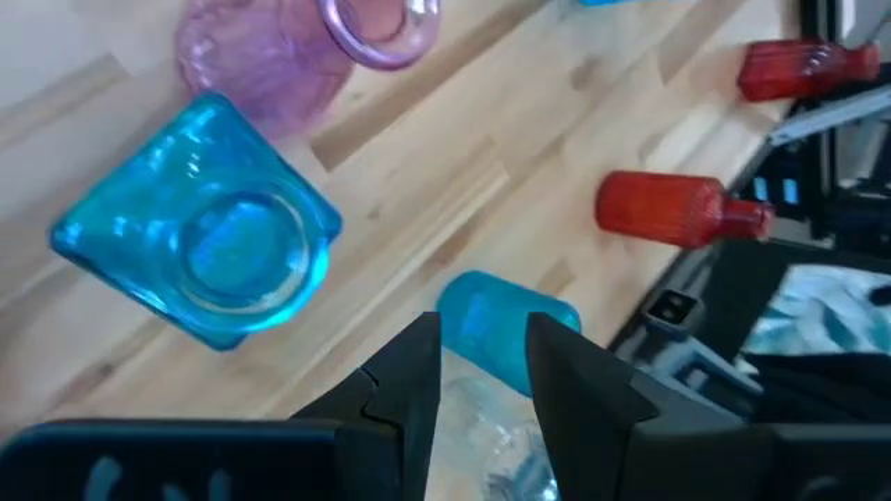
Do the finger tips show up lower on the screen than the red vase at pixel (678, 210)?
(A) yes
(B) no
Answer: A
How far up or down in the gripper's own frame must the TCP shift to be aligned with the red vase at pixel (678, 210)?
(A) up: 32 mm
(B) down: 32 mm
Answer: B
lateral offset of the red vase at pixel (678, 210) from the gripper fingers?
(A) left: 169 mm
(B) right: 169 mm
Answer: B
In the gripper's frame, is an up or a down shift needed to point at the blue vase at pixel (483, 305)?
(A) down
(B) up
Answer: A
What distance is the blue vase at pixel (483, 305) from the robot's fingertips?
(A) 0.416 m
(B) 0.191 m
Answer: B
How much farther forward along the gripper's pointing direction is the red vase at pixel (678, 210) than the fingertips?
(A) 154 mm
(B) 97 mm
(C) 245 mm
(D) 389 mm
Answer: C
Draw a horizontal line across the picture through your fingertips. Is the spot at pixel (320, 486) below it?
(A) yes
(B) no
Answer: A
